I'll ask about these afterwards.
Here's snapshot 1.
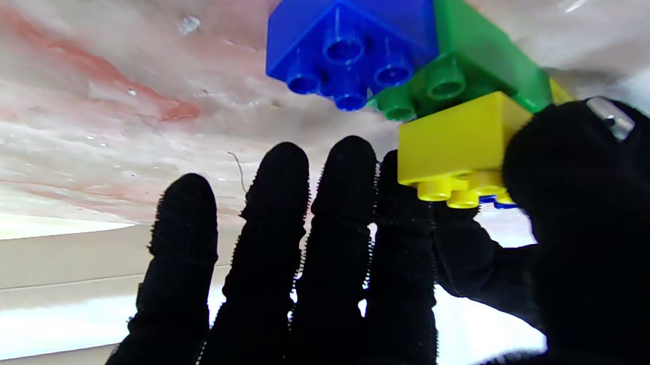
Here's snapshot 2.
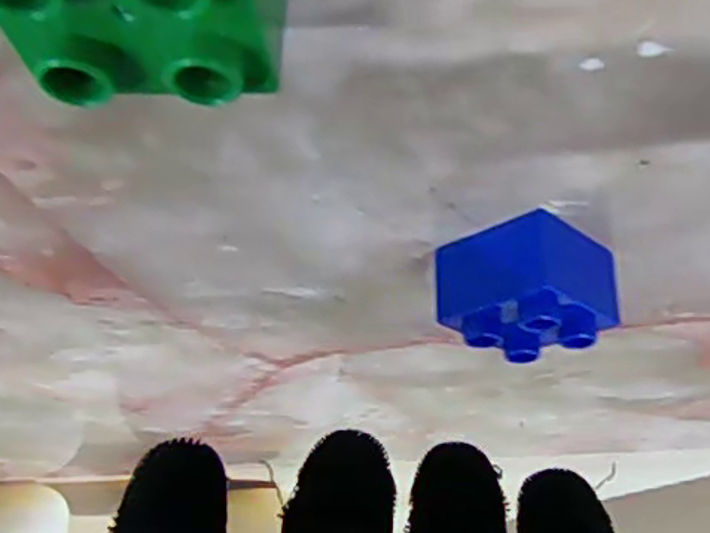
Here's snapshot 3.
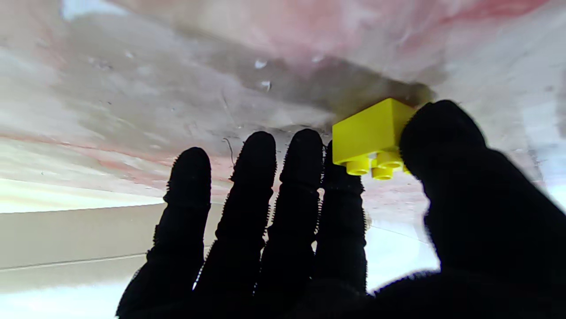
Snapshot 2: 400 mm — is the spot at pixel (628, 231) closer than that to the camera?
Yep
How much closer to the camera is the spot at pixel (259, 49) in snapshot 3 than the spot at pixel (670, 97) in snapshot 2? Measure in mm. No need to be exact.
65 mm
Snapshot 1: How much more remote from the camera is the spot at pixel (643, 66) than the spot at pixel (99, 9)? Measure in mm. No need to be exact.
Roughly 26 mm
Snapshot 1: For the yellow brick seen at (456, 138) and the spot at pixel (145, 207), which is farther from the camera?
The spot at pixel (145, 207)
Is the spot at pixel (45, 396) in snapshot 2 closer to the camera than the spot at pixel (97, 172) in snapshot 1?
Nope
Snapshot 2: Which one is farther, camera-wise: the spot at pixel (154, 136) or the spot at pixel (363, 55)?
The spot at pixel (154, 136)
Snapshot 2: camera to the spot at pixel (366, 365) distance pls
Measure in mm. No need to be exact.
Roughly 278 mm
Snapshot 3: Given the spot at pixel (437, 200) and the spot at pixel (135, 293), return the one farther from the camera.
The spot at pixel (135, 293)
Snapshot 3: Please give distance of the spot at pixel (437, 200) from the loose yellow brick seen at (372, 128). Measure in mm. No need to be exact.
Roughly 38 mm
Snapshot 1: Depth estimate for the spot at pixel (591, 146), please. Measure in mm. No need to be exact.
Roughly 70 mm
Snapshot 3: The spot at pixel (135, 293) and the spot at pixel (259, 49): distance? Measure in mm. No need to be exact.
Roughly 92 mm
